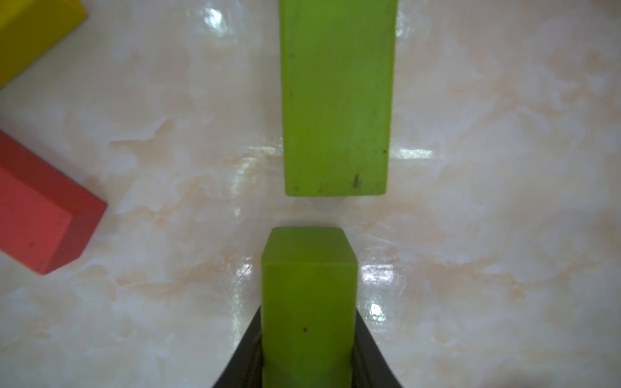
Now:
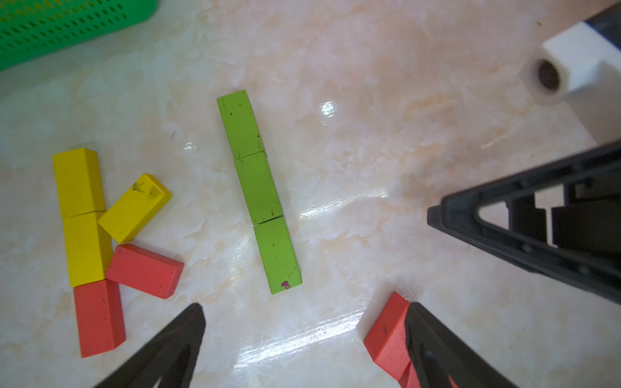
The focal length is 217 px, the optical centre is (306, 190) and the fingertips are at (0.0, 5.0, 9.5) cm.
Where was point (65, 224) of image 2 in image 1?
out of view
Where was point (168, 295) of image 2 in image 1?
[54, 267]
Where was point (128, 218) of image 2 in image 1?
out of view
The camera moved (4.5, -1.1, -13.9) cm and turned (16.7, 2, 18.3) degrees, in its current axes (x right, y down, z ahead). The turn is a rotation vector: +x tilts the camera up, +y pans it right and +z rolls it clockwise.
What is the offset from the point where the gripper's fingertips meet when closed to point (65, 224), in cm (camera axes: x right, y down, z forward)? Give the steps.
Same point in image 1: out of view, so can't triangulate
Estimated depth ≈ 20.5 cm
Right of the camera = (x - centre x) × depth / focal length = (65 - 306) × 20.5 / 217 = -22.8 cm
Down from the camera = (y - centre y) × depth / focal length = (224 - 190) × 20.5 / 217 = 3.2 cm
Offset = (right, down, depth) - fingertips = (-22.8, 3.2, 20.5) - (0.0, 5.0, 9.5) = (-22.8, -1.8, 11.0) cm
Between the fingers? no
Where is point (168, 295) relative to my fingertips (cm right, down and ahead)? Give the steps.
Same point in image 1: (54, 267)
Lens distortion: small
Corrected for the turn = (54, 267) rotated by (-16.7, -2, -18.3) degrees = (29, 463)
Disparity in y = 463 - 295 = 168 px
Pixels from centre = 463 - 190 = 273 px
Depth = (focal length × move down - pixels from centre × move ahead) / disparity = (217 × (-1.1) - 273 × (-13.9)) / 168 = (-238.7 - (-3794.7)) / 168 = 3556 / 168 = 21.2 cm
Right of the camera ≈ -13.5 cm
Down from the camera ≈ 9.6 cm
Offset = (right, down, depth) - fingertips = (-13.5, 9.6, 21.2) - (0.0, 5.0, 9.5) = (-13.5, 4.6, 11.7) cm
Between the fingers? no
